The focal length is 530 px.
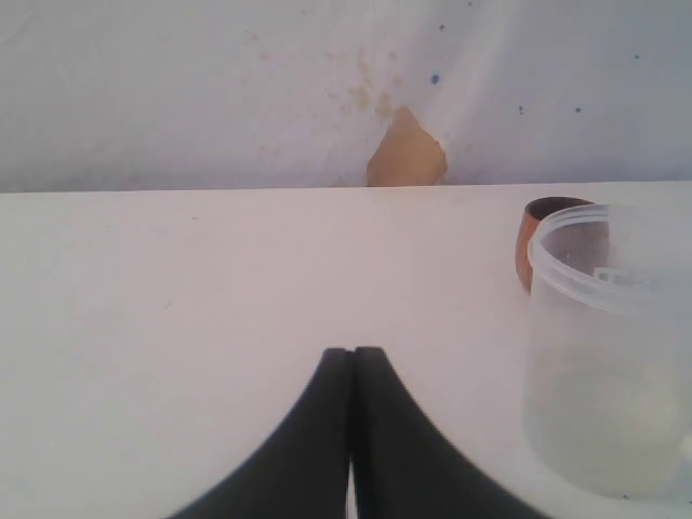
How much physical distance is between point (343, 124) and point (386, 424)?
675 mm

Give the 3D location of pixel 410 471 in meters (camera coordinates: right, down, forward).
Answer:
(0.009, 0.031, 0.070)

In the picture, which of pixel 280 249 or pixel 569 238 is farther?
pixel 280 249

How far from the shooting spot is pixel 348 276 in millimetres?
520

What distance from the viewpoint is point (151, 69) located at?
70.0 cm

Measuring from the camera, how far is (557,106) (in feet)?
2.335

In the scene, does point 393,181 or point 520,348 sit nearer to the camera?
point 520,348

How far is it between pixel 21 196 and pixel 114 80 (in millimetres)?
213

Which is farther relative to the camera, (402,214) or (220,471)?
(402,214)

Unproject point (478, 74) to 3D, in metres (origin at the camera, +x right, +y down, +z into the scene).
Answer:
(0.174, -0.211, 0.698)

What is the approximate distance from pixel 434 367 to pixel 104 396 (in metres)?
0.237

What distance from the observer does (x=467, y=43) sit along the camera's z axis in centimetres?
68.3

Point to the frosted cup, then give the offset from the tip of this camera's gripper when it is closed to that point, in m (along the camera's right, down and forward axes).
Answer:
(611, 346), offset (0.121, 0.019, 0.128)

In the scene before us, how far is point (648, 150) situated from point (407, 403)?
767 mm

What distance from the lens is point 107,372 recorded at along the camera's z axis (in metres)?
0.402

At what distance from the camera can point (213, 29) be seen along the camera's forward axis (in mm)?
676

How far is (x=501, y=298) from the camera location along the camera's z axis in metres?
0.473

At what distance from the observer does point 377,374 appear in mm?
101
